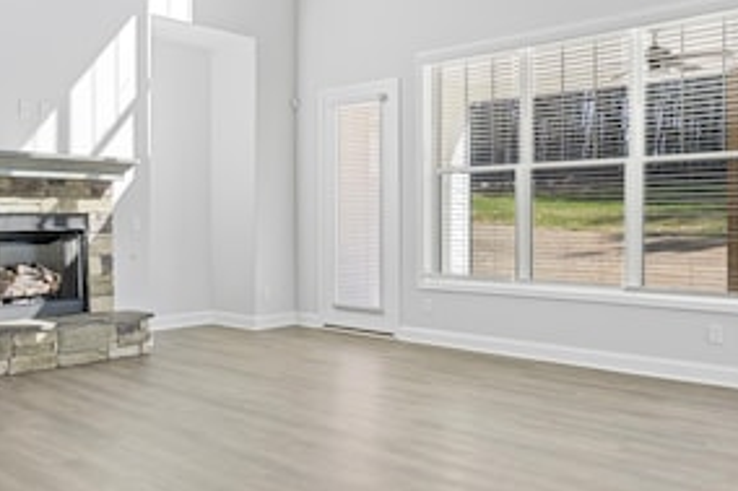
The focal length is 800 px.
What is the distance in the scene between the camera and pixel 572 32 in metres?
6.14

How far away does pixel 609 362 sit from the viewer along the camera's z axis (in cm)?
604

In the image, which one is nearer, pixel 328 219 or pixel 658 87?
pixel 658 87

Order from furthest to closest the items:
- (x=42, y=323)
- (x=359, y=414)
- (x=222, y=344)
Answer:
1. (x=222, y=344)
2. (x=42, y=323)
3. (x=359, y=414)

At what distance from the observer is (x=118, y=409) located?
14.7ft

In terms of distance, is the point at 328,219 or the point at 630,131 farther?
the point at 328,219

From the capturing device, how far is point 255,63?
772cm

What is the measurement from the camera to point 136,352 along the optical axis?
20.2ft

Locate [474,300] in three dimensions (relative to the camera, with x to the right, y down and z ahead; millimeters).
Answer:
(832, 443, 6826)

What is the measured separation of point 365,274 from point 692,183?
3003mm

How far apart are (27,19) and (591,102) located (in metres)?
4.27

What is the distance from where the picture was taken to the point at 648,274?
19.4ft

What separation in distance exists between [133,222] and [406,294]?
249 cm

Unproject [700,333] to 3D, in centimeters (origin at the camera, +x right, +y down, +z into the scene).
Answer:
(214, 57, 564)

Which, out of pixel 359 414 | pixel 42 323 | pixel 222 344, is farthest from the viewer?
pixel 222 344

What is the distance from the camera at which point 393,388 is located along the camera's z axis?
525 centimetres

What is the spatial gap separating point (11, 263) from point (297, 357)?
232 cm

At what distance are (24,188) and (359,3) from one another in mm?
3629

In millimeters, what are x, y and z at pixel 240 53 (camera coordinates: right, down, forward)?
(-1318, -1941, 7876)

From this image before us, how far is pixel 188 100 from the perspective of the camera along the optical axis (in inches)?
315

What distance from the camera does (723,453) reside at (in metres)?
3.97

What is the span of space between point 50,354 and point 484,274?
3.51m

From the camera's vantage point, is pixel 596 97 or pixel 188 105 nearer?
pixel 596 97
